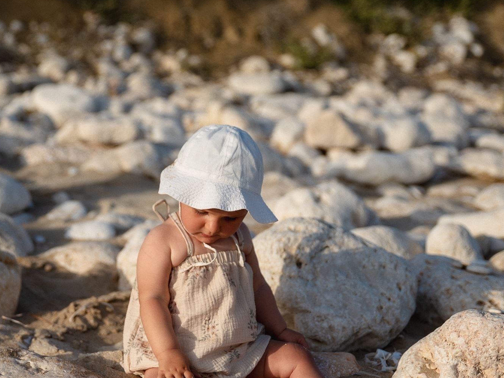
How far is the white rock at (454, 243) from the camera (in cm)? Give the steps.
Opposite edges: (425, 242), (483, 258)
True size: about 41.5 cm
Apparent size = sqrt((483 - 425)^2 + (258 - 242)^2) = 60 px
Focal length: about 640 px
Distance = focal length * true size / apparent size = 640 * 41.5 / 60 = 442.7 cm
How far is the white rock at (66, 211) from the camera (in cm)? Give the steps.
Opposite edges: (46, 215), (86, 212)
True size: about 35.6 cm
Apparent size = sqrt((86 - 46)^2 + (215 - 212)^2) = 40 px
Distance = focal length * true size / apparent size = 640 * 35.6 / 40 = 569.6 cm
